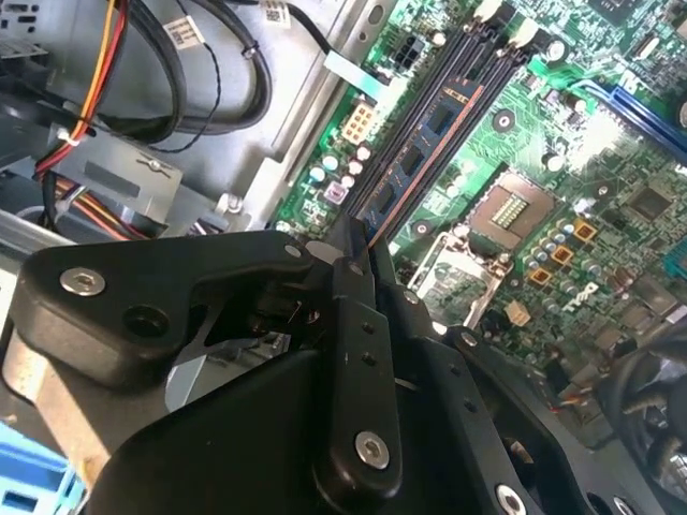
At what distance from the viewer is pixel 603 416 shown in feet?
0.87

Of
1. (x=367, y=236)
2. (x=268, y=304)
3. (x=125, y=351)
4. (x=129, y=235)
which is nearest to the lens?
(x=125, y=351)

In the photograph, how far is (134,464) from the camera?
53 mm

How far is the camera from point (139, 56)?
225 millimetres

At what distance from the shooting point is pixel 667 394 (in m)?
0.22

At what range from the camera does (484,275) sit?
26.8cm

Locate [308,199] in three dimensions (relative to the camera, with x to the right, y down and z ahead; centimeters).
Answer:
(-2.0, -3.4, 25.2)

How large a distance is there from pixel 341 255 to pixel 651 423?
0.668ft

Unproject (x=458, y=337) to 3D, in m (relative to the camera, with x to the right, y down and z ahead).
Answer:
(0.031, 0.022, 0.114)

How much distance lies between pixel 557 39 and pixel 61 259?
231 mm

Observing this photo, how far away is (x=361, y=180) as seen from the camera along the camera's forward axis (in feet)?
0.79

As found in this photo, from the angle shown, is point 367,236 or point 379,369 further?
point 367,236

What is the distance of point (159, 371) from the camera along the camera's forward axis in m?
0.07

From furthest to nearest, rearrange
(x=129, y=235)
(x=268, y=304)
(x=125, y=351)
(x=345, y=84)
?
(x=129, y=235) → (x=345, y=84) → (x=268, y=304) → (x=125, y=351)

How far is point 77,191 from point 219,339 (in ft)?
0.53

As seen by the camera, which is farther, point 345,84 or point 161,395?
point 345,84

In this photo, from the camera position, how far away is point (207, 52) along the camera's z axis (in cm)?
22.5

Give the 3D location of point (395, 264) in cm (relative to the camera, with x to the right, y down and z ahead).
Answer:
(3.4, 0.5, 27.4)

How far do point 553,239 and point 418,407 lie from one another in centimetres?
20.9

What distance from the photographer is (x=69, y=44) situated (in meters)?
0.22

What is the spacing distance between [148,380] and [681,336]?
0.27 m

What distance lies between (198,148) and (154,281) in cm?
19.5

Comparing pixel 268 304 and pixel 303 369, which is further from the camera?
pixel 268 304
